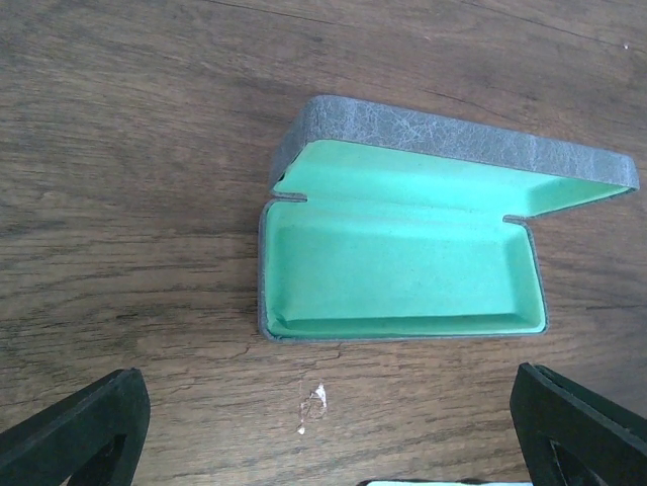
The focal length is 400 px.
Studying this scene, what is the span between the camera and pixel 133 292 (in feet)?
0.561

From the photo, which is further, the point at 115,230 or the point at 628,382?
the point at 628,382

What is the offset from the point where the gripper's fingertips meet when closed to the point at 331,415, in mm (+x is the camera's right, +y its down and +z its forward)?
(1, 45, 90)

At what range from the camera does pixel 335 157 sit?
17.1cm

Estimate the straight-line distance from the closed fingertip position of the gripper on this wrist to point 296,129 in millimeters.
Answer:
88

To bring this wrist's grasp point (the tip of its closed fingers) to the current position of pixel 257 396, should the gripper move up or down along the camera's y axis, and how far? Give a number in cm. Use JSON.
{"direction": "down", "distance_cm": 3.2}

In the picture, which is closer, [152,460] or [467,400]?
[152,460]

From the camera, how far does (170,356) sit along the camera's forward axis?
0.169m

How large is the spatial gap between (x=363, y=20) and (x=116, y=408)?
0.857 feet

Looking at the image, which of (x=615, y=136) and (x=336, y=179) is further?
(x=615, y=136)

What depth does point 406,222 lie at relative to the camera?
22.7 cm

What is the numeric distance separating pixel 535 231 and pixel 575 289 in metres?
0.046

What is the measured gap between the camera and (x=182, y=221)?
186 millimetres

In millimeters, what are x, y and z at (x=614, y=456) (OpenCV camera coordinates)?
(46, 33, 62)

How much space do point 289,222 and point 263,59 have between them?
9.9 cm

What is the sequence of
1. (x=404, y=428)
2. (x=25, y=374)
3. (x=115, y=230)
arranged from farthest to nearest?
(x=404, y=428) > (x=115, y=230) > (x=25, y=374)

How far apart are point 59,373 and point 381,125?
15.5cm

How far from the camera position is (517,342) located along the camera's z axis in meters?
0.232

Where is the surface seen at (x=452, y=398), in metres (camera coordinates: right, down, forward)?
(0.066, 0.081, 0.209)

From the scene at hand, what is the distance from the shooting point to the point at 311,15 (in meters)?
0.244

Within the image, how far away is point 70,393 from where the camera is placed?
0.154 meters

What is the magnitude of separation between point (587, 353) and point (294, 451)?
0.195 m

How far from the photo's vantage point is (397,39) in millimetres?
263

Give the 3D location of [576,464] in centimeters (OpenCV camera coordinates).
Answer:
(5.0, 4.3, 7.8)

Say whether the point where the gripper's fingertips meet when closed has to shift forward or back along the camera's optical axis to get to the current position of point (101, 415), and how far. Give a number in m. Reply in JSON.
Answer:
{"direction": "back", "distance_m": 0.019}

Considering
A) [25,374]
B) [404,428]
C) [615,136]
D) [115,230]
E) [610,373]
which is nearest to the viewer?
[25,374]

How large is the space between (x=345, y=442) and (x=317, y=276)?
0.079m
